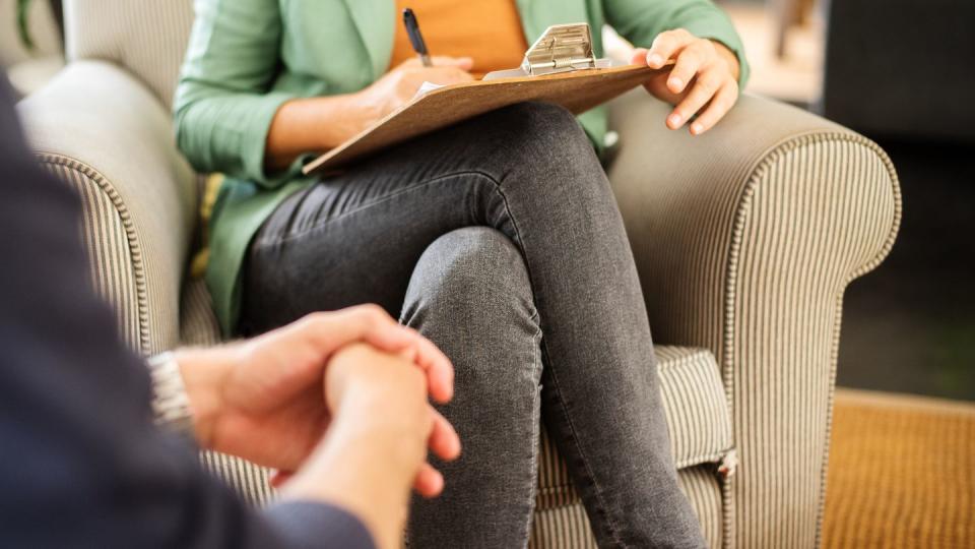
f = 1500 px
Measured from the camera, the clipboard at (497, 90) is 3.9 feet away.
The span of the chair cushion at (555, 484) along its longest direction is 1.6 feet.
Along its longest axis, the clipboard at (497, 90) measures 1.1 feet.
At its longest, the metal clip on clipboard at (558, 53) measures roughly 0.3 feet.
